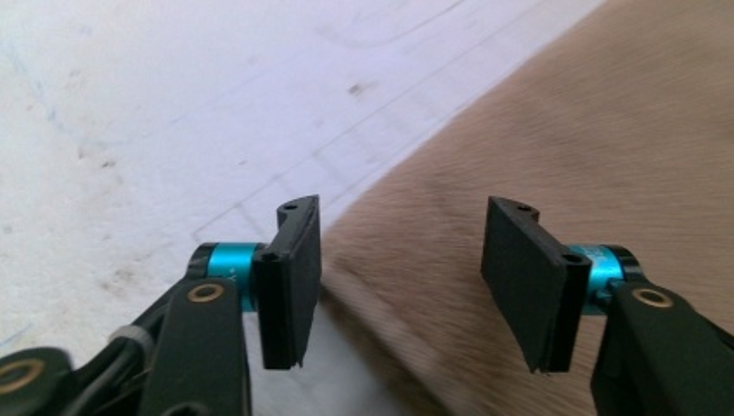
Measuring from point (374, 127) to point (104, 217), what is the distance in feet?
0.382

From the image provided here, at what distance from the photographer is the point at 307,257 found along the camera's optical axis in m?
0.087

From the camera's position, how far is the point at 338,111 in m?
0.177

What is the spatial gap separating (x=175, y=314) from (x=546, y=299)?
6.8cm

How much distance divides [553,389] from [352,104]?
0.454 feet

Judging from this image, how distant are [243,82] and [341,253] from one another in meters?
0.113

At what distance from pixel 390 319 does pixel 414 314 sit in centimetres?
1.5

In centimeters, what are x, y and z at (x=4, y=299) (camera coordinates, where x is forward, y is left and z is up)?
(12.9, 12.5, -3.1)

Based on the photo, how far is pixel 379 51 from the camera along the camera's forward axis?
0.199 meters

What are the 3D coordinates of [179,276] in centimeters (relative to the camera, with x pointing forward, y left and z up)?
(13.5, 6.8, -2.5)

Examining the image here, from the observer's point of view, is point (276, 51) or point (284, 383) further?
point (276, 51)

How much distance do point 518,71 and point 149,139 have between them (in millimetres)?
179

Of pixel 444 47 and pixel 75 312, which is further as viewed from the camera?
pixel 444 47

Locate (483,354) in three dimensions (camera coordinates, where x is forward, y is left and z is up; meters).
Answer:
(0.096, -0.030, -0.037)

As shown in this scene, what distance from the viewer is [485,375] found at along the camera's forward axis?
3.72 inches

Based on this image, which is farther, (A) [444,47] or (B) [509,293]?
(A) [444,47]

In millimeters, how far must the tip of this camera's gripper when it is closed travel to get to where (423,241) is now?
13

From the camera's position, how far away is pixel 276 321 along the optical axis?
0.243 feet

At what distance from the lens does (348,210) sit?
0.144 metres

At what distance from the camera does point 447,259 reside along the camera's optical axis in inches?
4.64

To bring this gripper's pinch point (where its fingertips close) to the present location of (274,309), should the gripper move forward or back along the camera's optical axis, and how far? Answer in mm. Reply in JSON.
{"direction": "back", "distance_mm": 40}

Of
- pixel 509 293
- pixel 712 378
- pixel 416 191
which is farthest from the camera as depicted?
pixel 416 191

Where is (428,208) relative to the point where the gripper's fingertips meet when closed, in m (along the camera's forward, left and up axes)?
(0.019, -0.012, 0.007)

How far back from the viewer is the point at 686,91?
0.597 feet

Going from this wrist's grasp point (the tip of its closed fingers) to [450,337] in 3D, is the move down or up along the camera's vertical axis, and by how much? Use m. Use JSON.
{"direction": "down", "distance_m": 0.027}

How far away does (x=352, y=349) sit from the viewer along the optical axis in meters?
0.123

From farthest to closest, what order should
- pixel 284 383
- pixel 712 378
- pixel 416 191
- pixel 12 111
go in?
1. pixel 12 111
2. pixel 416 191
3. pixel 284 383
4. pixel 712 378
